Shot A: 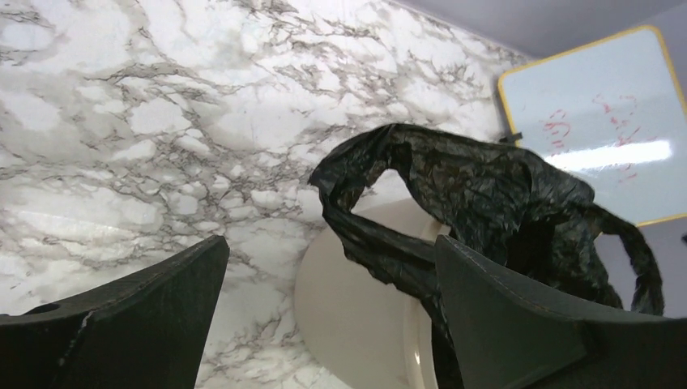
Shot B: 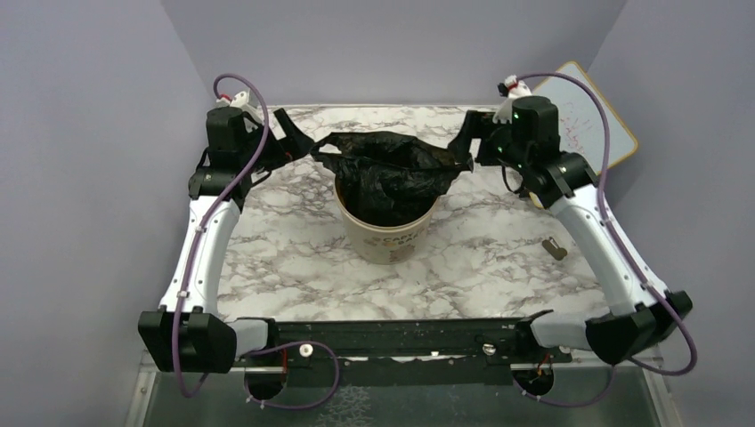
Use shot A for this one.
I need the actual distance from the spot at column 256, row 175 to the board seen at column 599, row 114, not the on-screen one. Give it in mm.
635
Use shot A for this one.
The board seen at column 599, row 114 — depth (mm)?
647
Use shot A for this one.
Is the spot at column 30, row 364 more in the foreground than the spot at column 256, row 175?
Yes.
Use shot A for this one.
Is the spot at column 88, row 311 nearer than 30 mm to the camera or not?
No.
